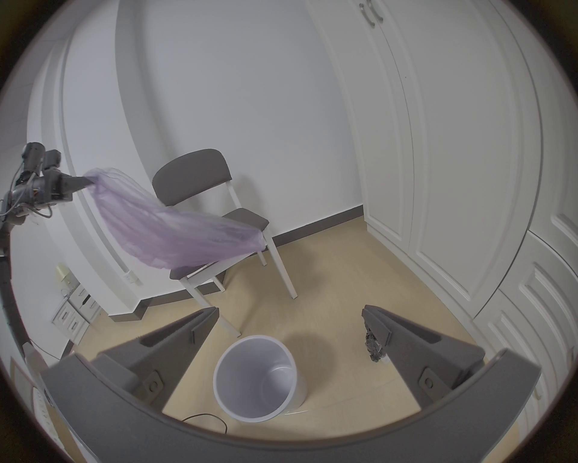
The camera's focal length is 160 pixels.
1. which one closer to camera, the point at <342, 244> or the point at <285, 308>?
point at <285, 308>
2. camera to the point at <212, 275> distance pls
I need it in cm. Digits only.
49.6
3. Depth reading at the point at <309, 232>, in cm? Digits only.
117.4
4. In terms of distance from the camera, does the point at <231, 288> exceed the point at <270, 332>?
yes
